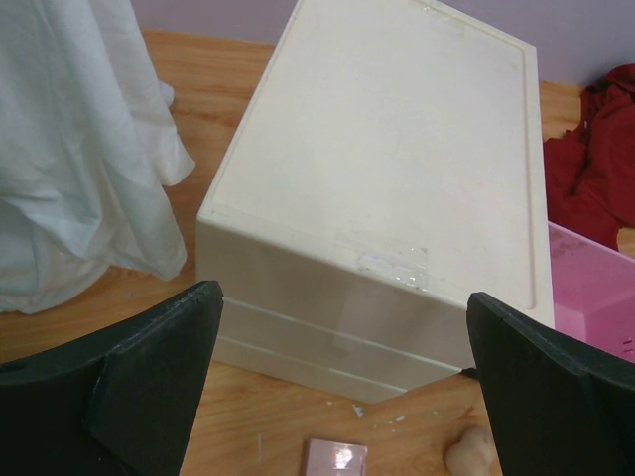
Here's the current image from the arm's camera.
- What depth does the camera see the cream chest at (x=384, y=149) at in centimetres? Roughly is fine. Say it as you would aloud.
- twenty-two centimetres
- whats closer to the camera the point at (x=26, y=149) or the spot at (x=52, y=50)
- the spot at (x=52, y=50)
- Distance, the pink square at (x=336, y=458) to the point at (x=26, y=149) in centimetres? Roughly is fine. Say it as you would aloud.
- thirty-one centimetres
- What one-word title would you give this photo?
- Reaching
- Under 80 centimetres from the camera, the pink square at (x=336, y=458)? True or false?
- true
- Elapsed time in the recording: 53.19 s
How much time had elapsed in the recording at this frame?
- The elapsed time was 53.19 s.
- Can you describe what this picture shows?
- A large cream box-like object sits on a wooden surface between two dark gripper fingers, with pale fabric on the left and a red cloth and a pink container on the right.
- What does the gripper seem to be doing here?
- It seems to be reaching toward the items on the wooden surface, though the exact task isn't clear.
